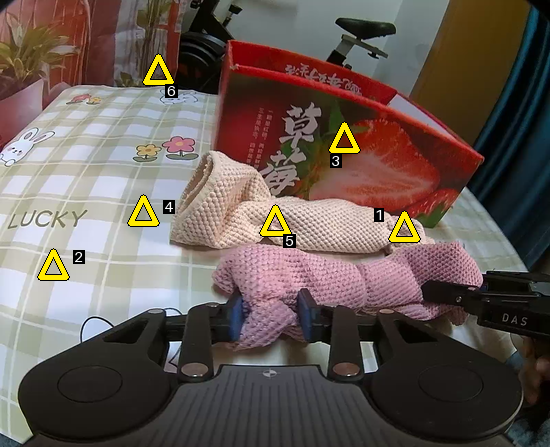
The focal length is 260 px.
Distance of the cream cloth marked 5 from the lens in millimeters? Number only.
210
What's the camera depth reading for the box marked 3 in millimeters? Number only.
201
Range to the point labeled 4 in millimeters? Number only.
208
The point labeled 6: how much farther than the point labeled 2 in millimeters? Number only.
591
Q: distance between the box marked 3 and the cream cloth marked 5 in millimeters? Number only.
90
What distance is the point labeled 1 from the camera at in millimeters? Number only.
237
